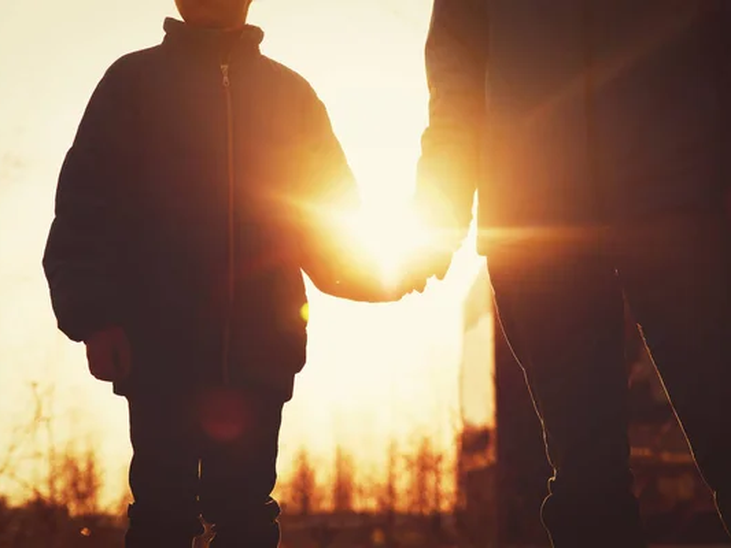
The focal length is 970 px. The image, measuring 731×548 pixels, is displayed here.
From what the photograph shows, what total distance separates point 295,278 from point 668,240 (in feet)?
4.19

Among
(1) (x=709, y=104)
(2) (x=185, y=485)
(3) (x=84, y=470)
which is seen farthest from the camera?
(3) (x=84, y=470)

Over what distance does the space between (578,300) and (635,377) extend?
1333 cm

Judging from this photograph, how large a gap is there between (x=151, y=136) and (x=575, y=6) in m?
1.45

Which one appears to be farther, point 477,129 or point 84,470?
point 84,470

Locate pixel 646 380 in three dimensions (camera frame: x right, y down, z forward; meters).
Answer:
(4.62, 1.75, 16.02)

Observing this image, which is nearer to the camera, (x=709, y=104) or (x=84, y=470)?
(x=709, y=104)

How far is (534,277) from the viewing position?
2721mm

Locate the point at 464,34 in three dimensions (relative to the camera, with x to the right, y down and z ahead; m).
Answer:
(0.31, -0.74, 3.02)

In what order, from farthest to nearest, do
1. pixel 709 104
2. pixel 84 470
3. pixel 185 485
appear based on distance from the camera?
pixel 84 470 > pixel 185 485 > pixel 709 104

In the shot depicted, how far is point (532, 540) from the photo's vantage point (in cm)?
1498

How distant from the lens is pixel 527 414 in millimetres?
16476

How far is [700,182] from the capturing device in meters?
2.51

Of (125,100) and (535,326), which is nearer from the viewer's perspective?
(535,326)

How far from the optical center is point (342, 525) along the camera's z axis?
27181 mm

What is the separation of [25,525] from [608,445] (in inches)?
279

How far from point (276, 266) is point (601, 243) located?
111 cm

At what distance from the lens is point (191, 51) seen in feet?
11.0

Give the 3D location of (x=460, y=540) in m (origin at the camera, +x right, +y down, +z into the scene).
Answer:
(1.71, 4.81, 17.52)

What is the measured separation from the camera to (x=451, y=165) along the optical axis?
9.72 ft

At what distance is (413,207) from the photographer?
316cm

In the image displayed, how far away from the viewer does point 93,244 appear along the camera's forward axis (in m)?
3.13

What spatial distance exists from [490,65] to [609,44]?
38 cm
